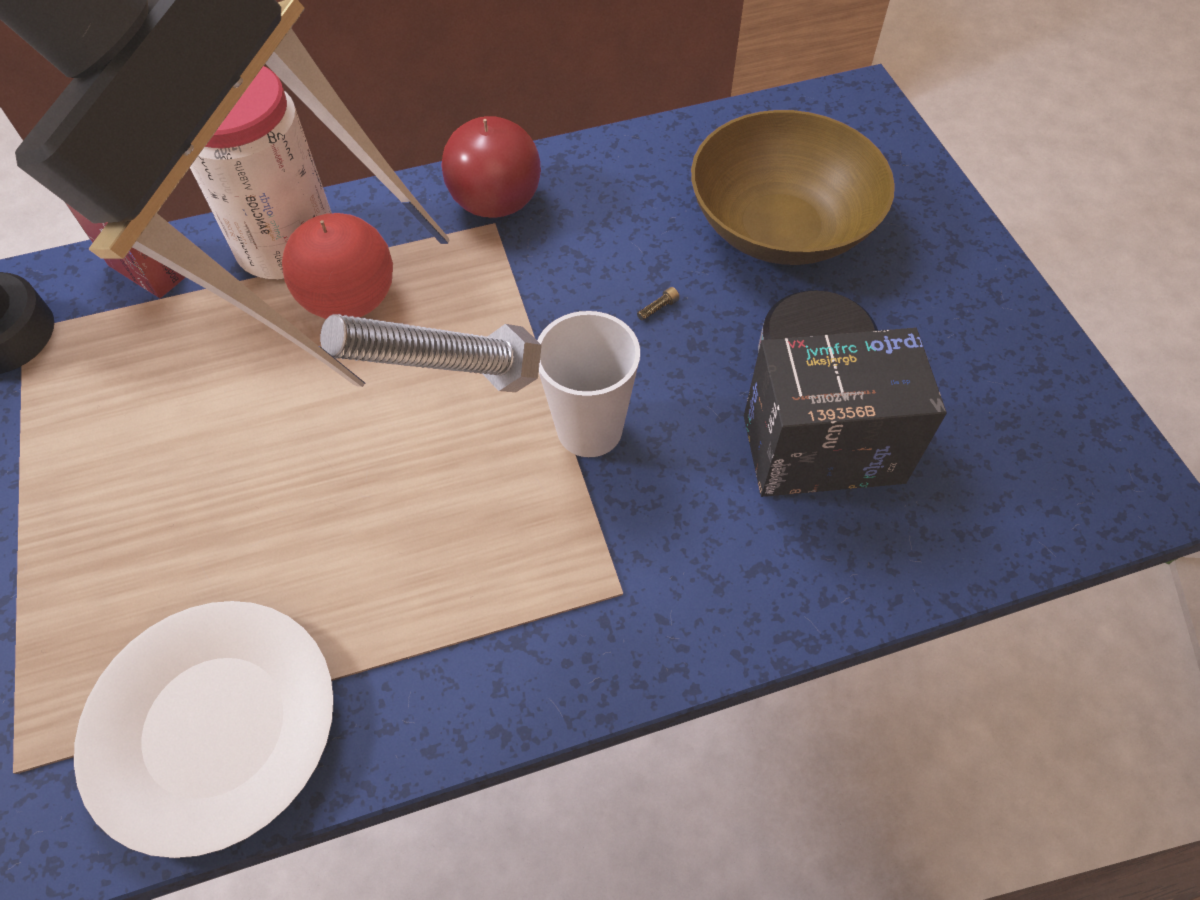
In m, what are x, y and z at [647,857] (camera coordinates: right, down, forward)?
(0.071, 0.610, 1.370)

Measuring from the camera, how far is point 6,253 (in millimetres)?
2010

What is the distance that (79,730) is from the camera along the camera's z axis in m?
0.537

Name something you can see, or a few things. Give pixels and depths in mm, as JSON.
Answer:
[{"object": "plate", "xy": [203, 729], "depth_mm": 548}, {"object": "cup", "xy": [588, 366], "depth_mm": 638}]

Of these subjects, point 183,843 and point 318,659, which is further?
point 318,659

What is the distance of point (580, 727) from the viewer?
554 mm

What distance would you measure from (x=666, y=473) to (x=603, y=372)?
0.275 ft

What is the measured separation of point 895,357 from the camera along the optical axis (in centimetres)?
58.4

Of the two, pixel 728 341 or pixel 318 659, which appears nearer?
pixel 318 659

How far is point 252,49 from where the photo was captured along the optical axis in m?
0.347

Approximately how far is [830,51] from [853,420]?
1.708 m

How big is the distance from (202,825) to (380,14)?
86.6 centimetres

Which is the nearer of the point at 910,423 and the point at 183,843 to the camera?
the point at 183,843

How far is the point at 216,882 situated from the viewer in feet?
4.448

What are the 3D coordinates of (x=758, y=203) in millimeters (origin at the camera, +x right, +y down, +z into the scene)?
(135, -209, 777)

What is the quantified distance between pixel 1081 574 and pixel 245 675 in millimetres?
542

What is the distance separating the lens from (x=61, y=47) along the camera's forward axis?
0.305 metres

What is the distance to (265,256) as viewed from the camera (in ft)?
2.322
